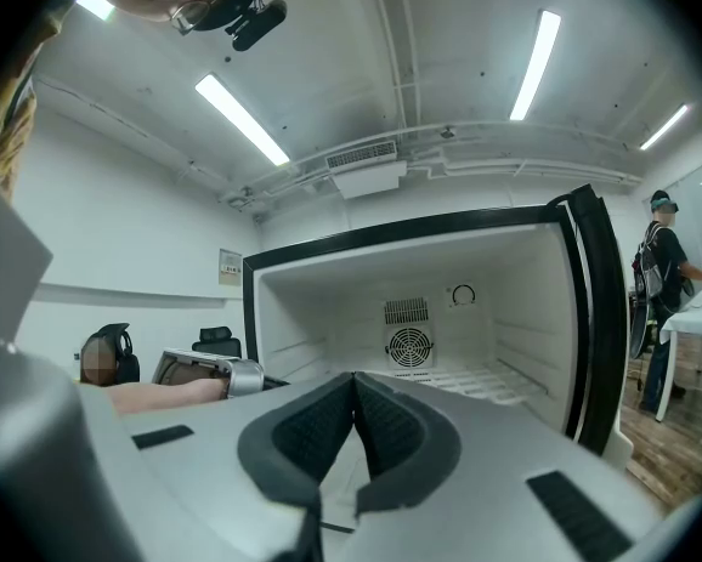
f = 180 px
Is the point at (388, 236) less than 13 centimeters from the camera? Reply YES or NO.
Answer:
NO
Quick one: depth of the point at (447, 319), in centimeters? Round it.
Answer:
33 centimeters
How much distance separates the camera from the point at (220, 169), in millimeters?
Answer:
1923 millimeters
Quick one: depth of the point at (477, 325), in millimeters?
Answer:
303 millimeters
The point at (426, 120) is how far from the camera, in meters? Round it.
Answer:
1.92 meters
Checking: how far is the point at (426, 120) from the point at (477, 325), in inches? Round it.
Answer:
114 inches
